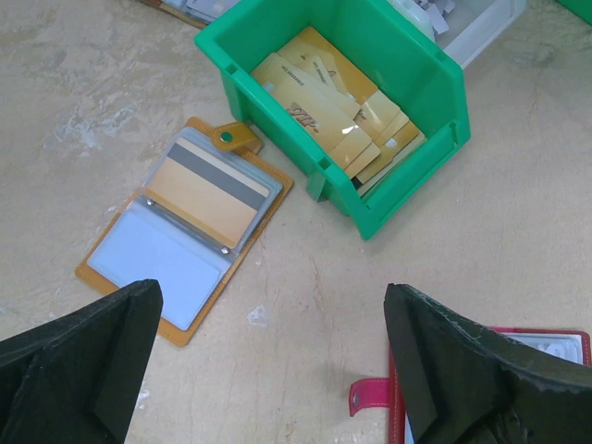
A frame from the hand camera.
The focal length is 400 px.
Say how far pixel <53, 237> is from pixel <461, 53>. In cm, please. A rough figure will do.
36 cm
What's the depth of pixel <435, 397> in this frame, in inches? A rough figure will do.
4 in
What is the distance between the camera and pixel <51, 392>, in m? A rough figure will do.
0.08 m
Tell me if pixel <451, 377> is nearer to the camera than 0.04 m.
no
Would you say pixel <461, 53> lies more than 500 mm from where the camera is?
no
